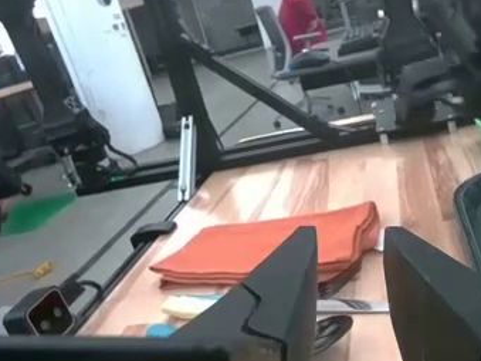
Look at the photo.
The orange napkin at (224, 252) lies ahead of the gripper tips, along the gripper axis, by 34.0 cm.
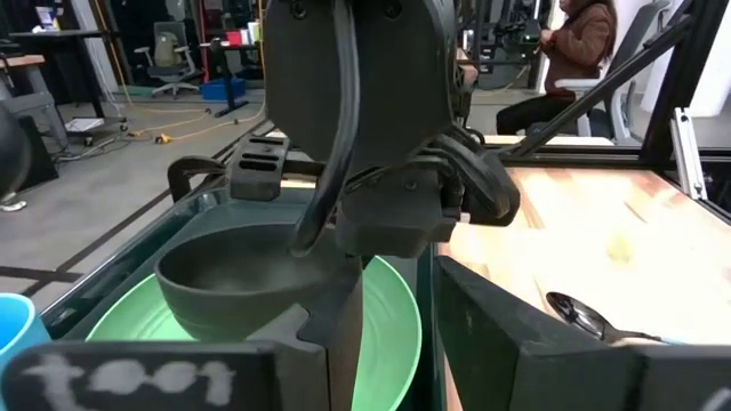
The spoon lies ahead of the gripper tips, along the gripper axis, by 16.6 cm.
